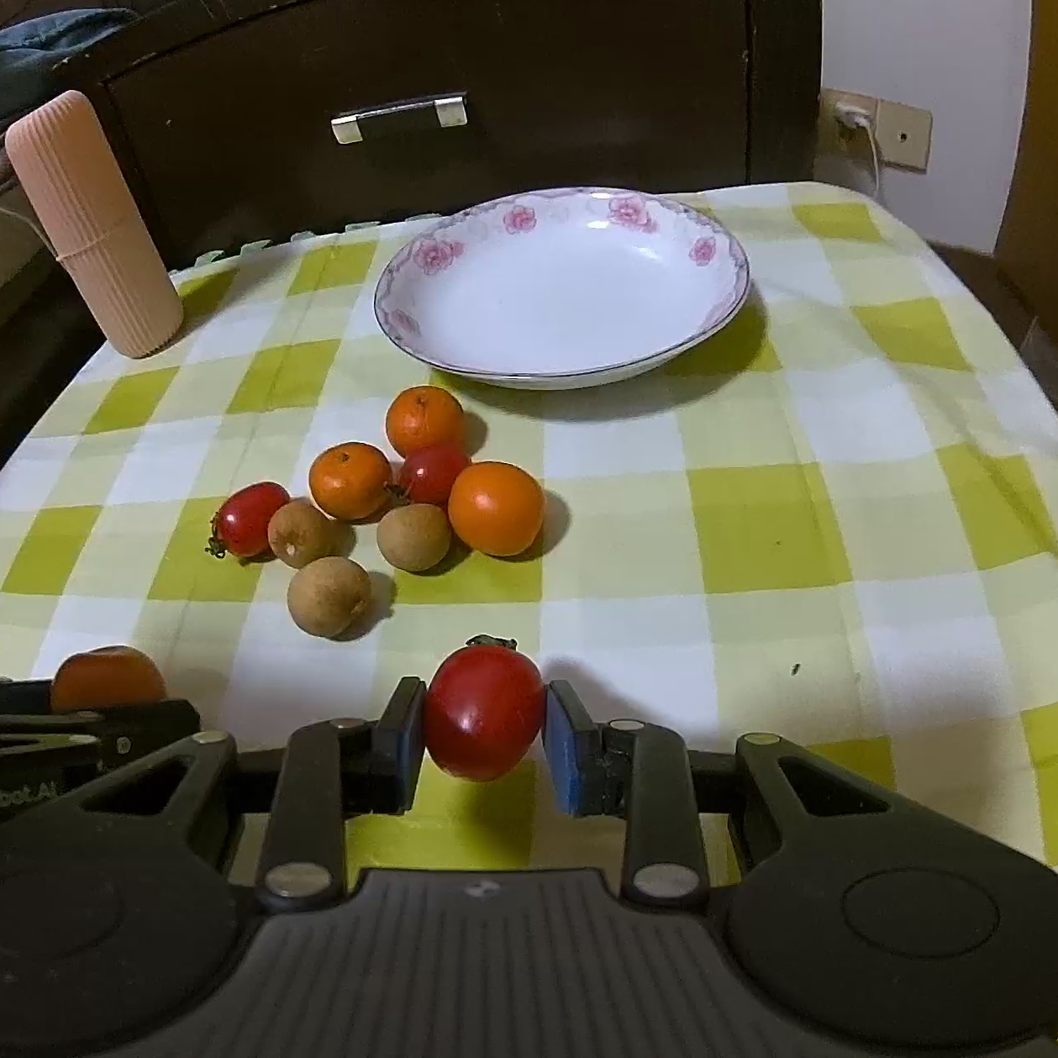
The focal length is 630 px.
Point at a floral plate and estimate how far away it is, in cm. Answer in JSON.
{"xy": [548, 289], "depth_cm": 31.5}
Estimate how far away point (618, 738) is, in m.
0.101
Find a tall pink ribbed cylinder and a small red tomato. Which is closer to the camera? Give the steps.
Tall pink ribbed cylinder: pixel (57, 149), depth: about 23.7 cm
Small red tomato: pixel (486, 699), depth: about 13.0 cm
Comparison: 13.0 < 23.7
Closer: small red tomato
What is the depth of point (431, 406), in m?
0.248
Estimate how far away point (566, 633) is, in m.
0.208
